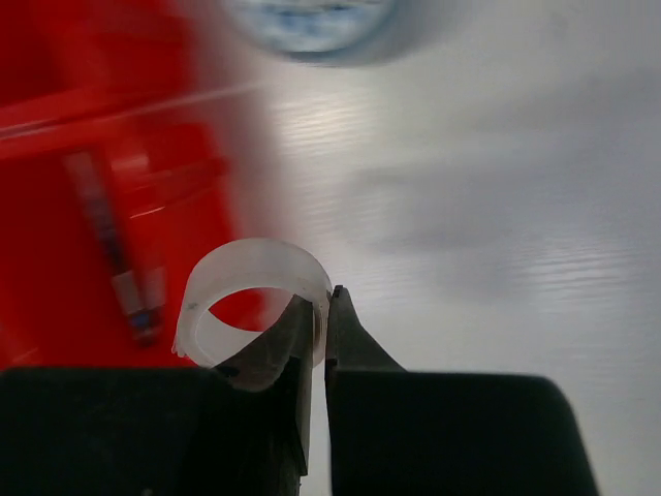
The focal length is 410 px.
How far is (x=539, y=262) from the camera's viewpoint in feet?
0.730

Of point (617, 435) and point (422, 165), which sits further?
point (617, 435)

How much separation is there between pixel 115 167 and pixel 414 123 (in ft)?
0.477

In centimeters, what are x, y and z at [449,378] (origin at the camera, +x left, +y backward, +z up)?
(-0.9, -3.3, -1.1)

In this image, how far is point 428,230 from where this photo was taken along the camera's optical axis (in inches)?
9.06

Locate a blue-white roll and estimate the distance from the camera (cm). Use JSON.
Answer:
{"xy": [310, 19], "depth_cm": 20.0}

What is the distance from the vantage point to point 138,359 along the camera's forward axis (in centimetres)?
27.1

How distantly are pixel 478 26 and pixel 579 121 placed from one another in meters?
0.067

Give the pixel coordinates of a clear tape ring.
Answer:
(253, 300)

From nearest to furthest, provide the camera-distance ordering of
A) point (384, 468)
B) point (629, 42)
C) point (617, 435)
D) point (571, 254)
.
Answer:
point (384, 468)
point (629, 42)
point (571, 254)
point (617, 435)

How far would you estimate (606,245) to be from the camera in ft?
0.693

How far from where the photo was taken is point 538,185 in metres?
0.209

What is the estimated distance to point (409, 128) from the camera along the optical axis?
0.214 m

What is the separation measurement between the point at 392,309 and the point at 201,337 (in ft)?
0.462

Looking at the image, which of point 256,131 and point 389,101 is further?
point 256,131

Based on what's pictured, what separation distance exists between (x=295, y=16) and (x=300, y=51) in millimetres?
16

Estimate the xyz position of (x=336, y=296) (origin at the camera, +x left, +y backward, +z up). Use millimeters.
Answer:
(1, -131, -16)

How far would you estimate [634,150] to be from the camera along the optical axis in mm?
194

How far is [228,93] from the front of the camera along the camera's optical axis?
230mm

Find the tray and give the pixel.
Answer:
(52, 155)
